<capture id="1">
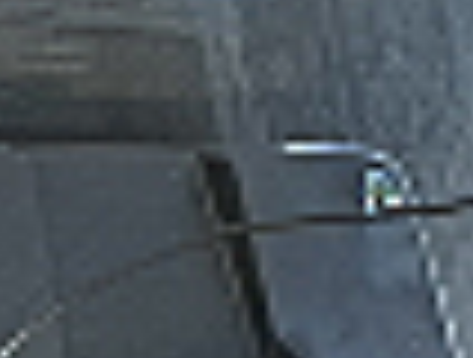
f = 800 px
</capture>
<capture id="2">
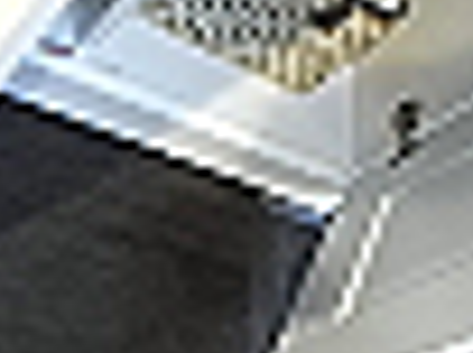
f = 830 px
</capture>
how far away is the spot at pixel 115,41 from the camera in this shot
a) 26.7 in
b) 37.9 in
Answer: b) 37.9 in
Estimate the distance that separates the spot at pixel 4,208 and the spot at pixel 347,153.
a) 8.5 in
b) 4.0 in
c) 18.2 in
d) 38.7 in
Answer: c) 18.2 in
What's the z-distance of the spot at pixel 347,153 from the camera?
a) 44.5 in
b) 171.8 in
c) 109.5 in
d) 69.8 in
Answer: a) 44.5 in
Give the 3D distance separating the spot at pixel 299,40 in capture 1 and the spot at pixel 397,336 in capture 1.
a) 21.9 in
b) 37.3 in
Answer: a) 21.9 in
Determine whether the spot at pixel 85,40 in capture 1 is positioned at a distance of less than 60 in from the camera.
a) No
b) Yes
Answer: b) Yes
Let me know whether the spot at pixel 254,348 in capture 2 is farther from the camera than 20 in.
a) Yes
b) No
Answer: a) Yes
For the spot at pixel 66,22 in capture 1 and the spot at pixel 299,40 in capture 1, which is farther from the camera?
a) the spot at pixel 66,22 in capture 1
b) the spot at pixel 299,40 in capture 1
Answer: b) the spot at pixel 299,40 in capture 1
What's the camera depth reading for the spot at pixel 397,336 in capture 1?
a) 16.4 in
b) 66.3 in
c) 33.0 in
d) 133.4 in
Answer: c) 33.0 in
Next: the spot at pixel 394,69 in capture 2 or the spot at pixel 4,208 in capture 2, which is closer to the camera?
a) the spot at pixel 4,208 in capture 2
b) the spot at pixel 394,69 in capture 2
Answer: a) the spot at pixel 4,208 in capture 2
